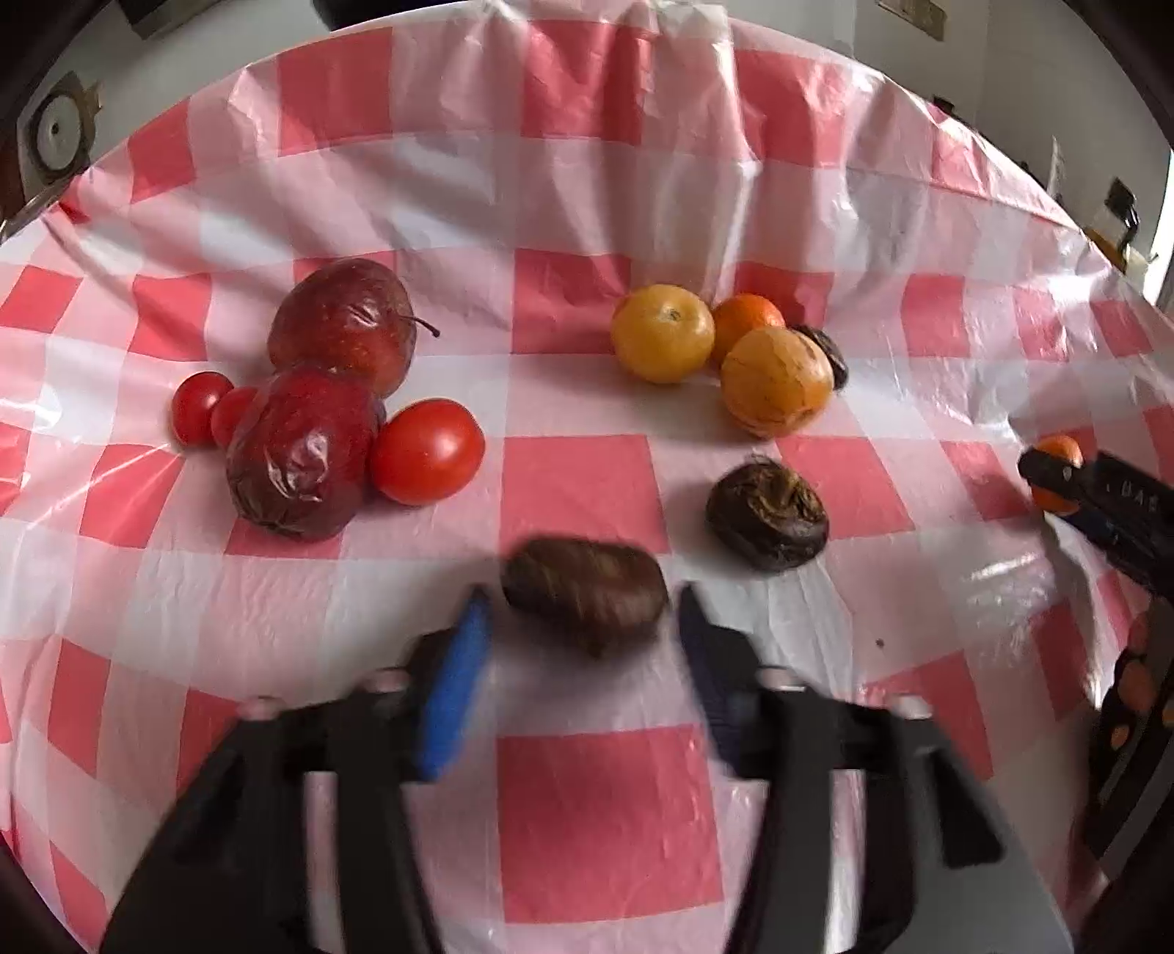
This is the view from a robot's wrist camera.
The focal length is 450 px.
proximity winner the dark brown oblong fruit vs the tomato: the dark brown oblong fruit
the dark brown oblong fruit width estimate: 2.7 centimeters
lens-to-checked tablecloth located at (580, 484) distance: 16.4 centimeters
